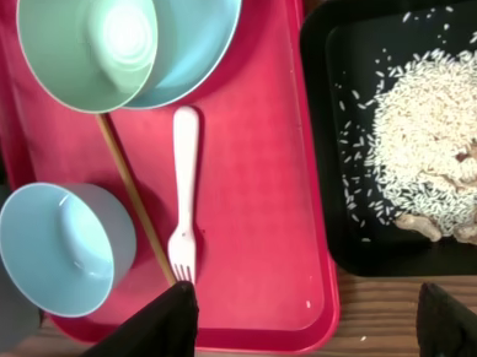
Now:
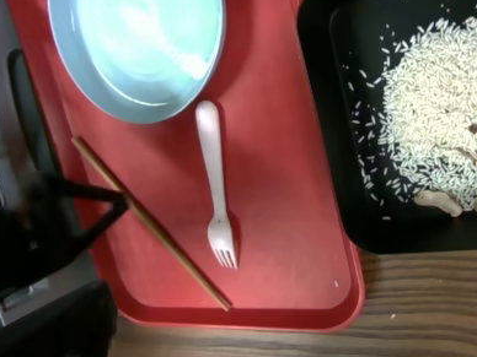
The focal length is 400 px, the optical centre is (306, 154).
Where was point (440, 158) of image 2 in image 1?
[425, 184]
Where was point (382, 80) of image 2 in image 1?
[374, 102]
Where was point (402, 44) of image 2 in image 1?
[397, 70]
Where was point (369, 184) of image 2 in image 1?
[351, 205]
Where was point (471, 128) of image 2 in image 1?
[458, 156]
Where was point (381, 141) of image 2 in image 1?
[368, 163]
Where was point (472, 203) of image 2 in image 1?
[452, 228]
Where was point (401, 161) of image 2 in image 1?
[386, 184]
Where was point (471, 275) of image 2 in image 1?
hidden
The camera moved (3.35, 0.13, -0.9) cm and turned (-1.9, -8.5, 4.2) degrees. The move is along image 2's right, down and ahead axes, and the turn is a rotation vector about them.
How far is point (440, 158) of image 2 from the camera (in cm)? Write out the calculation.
Same point in image 1: (425, 184)
Lens distortion: small
Corrected for the turn = (425, 184) rotated by (1.9, 8.5, -4.2) degrees = (494, 160)
Parallax in x = 494 - 440 = 54 px
Pixels from centre = 494 - 306 = 188 px
Depth = (focal length * move right - pixels from centre * move ahead) / parallax = (400 * 3.35 - 188 * (-0.9)) / 54 = (1340 - (-169.2)) / 54 = 1509.2 / 54 = 27.9 cm
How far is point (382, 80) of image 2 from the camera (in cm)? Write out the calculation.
Same point in image 1: (374, 102)
Lens distortion: small
Corrected for the turn = (374, 102) rotated by (1.9, 8.5, -4.2) degrees = (433, 79)
Parallax in x = 433 - 382 = 51 px
Pixels from centre = 433 - 306 = 127 px
Depth = (focal length * move right - pixels from centre * move ahead) / parallax = (400 * 3.35 - 127 * (-0.9)) / 51 = (1340 - (-114.3)) / 51 = 1454.3 / 51 = 28.5 cm
